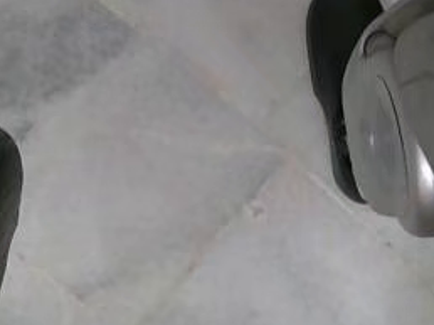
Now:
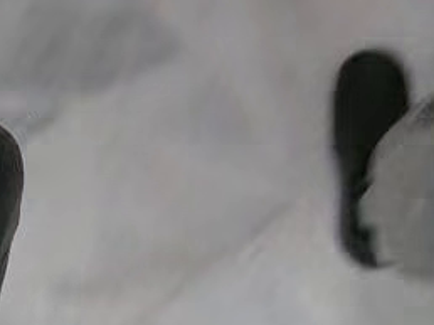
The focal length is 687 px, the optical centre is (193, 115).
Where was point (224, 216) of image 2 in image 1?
[218, 184]
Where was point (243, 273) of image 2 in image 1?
[249, 236]
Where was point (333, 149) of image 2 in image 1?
[309, 94]
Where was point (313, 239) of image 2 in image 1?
[310, 187]
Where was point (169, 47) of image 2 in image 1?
[123, 33]
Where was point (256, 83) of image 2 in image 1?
[217, 47]
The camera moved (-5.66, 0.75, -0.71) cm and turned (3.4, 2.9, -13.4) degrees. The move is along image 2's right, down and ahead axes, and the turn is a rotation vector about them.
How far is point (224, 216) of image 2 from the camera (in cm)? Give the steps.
In image 1: (218, 184)
Lens distortion: small
Corrected for the turn = (218, 184) rotated by (-3.4, -2.9, 13.4) degrees = (162, 225)
Parallax in x = 162 - 224 = -62 px
Pixels from centre = 162 - 193 = -31 px
Depth = (focal length * move right - pixels from centre * move ahead) / parallax = (687 * (-5.66) - (-31) * (-0.71)) / (-62) = (-3888.42 - 22.01) / (-62) = -3910.43 / (-62) = 63.1 cm
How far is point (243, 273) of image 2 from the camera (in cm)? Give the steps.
In image 1: (249, 236)
Lens distortion: small
Corrected for the turn = (249, 236) rotated by (-3.4, -2.9, 13.4) degrees = (180, 284)
Parallax in x = 180 - 243 = -63 px
Pixels from centre = 180 - 193 = -13 px
Depth = (focal length * move right - pixels from centre * move ahead) / parallax = (687 * (-5.66) - (-13) * (-0.71)) / (-63) = (-3888.42 - 9.23) / (-63) = -3897.65 / (-63) = 61.9 cm
